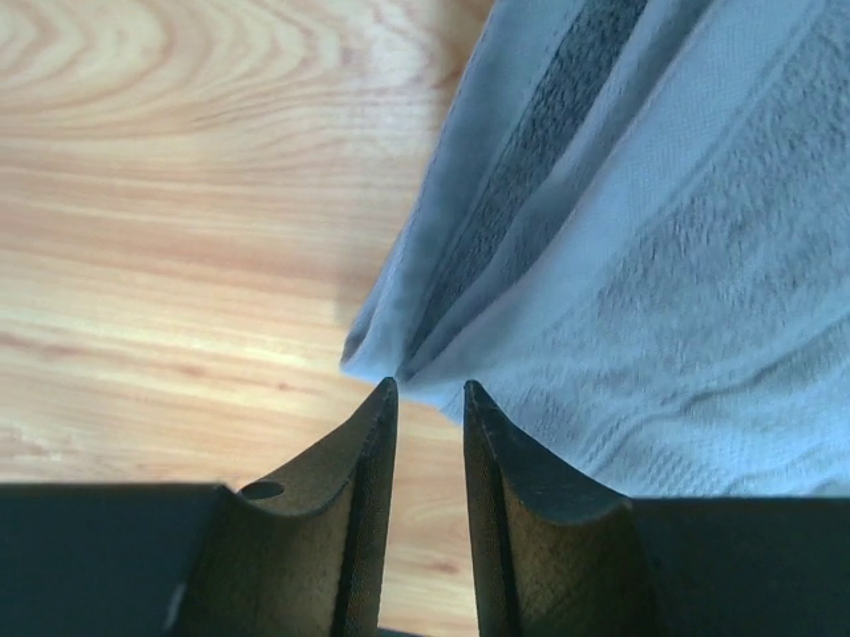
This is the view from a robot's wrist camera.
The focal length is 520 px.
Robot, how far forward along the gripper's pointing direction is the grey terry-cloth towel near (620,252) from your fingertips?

2.1 cm

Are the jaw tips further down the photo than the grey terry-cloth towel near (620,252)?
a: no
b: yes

b

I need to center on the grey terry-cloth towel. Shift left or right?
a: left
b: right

b

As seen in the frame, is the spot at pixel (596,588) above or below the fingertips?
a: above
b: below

b

